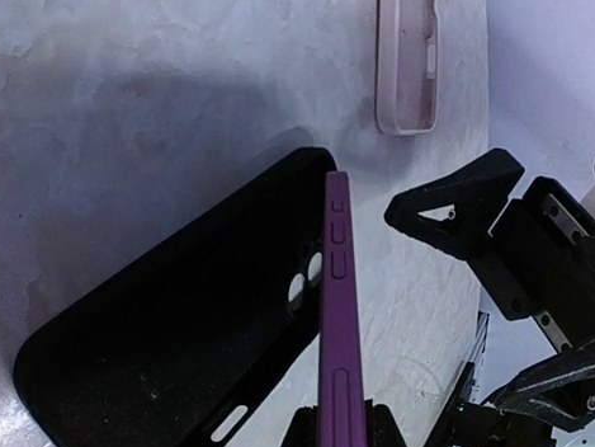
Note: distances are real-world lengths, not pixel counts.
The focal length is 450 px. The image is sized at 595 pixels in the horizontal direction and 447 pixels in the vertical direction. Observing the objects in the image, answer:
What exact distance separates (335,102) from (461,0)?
0.857 ft

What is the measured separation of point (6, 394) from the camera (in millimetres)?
95

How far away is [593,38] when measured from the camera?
46.0 cm

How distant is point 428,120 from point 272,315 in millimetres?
189

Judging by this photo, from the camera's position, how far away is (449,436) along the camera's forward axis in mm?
501

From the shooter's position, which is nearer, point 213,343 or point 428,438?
point 213,343

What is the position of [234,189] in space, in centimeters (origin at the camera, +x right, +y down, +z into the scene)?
(-2.3, -1.2, 16.0)

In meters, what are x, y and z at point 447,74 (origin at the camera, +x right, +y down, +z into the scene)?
(0.126, -0.126, 0.351)

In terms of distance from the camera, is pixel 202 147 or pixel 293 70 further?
pixel 293 70

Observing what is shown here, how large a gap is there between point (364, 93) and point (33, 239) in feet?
0.60

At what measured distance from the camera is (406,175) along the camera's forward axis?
11.65 inches

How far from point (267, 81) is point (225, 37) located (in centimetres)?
2.8

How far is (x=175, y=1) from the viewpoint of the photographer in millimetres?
123

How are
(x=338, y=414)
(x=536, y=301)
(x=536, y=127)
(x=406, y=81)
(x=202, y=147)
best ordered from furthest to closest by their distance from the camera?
(x=536, y=127), (x=406, y=81), (x=536, y=301), (x=202, y=147), (x=338, y=414)

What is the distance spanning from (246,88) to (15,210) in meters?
0.09

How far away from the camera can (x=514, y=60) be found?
53.3cm

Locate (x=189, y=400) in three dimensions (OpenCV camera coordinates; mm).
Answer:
(-38, 61, 145)

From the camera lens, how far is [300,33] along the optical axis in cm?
17.7

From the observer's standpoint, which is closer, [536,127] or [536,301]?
[536,301]

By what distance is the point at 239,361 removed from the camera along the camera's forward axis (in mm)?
165

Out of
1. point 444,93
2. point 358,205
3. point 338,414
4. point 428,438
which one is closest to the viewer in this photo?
point 338,414

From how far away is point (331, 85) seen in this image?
0.20m

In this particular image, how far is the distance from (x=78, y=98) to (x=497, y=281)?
0.21m
